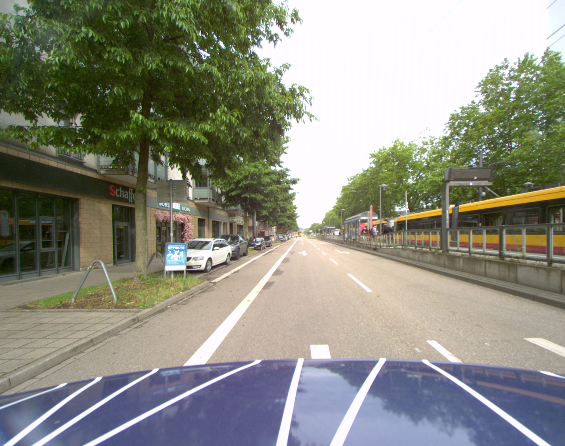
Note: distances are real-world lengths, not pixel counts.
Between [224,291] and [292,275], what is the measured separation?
3188 millimetres

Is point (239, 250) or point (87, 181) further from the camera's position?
point (239, 250)

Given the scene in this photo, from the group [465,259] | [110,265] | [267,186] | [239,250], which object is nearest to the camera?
[465,259]

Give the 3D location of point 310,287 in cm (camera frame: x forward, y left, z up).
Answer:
(753, -91, -207)

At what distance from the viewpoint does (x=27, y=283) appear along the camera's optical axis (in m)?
8.72

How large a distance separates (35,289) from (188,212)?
12.1 metres

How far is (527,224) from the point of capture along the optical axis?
13694mm

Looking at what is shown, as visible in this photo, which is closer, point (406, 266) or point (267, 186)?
point (406, 266)

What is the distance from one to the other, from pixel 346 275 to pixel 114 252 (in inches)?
449

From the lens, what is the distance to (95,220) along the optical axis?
1127 centimetres

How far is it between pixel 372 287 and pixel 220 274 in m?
7.02

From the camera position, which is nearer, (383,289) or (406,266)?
(383,289)

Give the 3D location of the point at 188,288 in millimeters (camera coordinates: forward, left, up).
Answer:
(7582, 2841, -2040)

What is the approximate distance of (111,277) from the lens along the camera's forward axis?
9837 millimetres

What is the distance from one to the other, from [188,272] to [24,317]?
197 inches

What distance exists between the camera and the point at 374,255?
15446 millimetres

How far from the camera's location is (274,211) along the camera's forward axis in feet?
132

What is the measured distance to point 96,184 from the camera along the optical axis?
11.2 meters

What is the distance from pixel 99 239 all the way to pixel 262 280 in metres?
7.76

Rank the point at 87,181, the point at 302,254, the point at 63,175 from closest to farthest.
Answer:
the point at 63,175
the point at 87,181
the point at 302,254

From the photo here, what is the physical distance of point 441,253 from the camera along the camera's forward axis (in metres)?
8.80

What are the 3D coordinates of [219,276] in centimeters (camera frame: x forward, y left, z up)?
(1051, 266, -233)

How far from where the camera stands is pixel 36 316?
5.32 m
